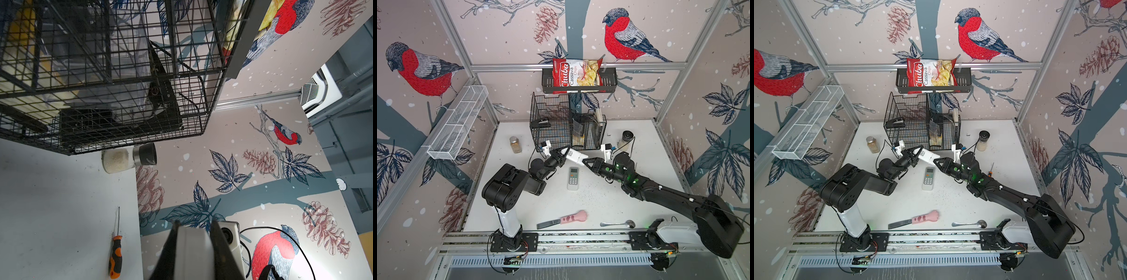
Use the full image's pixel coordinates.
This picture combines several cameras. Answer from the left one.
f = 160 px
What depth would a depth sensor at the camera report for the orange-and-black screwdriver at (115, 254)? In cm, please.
38.7 cm
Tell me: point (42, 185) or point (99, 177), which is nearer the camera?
Point (42, 185)
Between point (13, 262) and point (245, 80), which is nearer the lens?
Point (13, 262)
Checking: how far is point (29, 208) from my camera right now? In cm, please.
21.3 cm
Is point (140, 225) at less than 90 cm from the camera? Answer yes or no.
Yes
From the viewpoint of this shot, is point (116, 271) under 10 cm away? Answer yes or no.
No
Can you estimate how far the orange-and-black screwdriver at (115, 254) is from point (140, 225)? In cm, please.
34.1 cm
